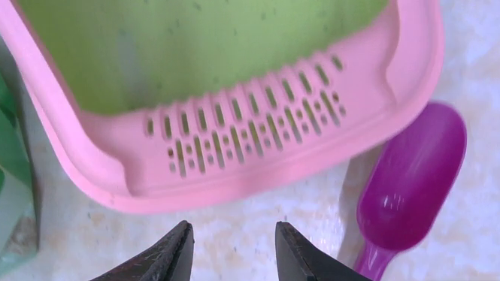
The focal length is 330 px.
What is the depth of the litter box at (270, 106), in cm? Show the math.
True size ≈ 25.2 cm
Edge pixels: (35, 106), (422, 106)
Size in the image = 422 - 35 = 387 px
Depth = focal length · true size / size in the image = 330 · 25.2 / 387 = 21.5 cm
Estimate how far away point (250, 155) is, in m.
0.214
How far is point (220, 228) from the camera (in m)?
0.310
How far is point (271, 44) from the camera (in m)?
0.296
